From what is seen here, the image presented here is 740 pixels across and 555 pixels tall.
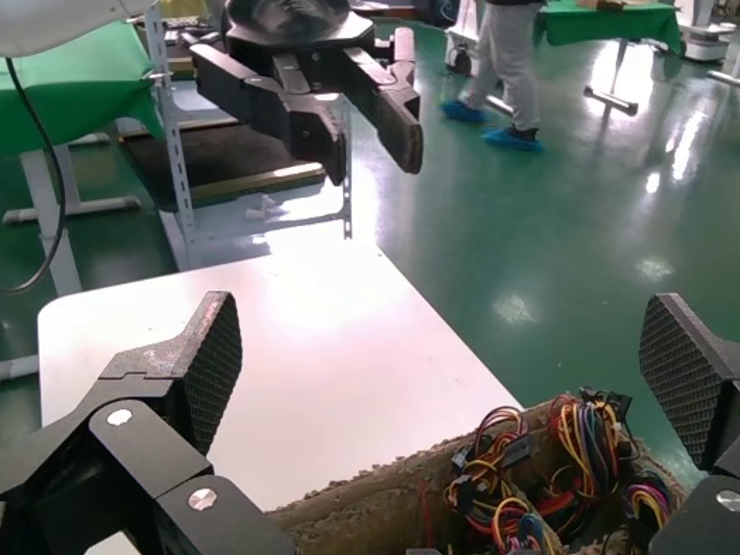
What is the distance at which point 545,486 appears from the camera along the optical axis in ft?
1.433

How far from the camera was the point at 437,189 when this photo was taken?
2656 mm

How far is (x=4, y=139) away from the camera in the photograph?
1311 mm

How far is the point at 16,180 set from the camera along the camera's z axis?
2.656 meters

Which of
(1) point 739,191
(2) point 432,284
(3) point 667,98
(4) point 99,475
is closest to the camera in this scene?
(4) point 99,475

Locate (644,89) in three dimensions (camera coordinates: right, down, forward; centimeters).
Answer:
(178.7, -122.1, 389.4)

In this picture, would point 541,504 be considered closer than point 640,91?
Yes

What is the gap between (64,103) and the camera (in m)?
1.325

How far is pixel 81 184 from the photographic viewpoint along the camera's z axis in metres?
2.606

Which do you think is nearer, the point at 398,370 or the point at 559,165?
the point at 398,370

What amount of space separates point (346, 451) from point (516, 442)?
377mm

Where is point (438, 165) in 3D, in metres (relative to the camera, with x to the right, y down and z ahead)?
(0.323, -0.521, 2.864)

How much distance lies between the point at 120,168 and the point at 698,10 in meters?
4.171

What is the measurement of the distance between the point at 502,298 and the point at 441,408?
4.169 ft

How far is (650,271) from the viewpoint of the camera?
2.130m

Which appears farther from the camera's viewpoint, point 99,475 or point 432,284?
point 432,284

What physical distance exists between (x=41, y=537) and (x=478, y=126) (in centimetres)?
339.7

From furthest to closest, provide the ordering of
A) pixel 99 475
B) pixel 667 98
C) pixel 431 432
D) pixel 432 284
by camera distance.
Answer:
pixel 667 98 > pixel 432 284 > pixel 431 432 > pixel 99 475

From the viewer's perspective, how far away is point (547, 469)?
437 millimetres

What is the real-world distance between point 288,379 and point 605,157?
2.566m

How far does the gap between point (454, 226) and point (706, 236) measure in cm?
99.0

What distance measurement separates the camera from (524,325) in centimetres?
187.9

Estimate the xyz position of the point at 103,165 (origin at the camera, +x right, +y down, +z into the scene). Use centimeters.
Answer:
(-116.9, -49.2, 276.1)
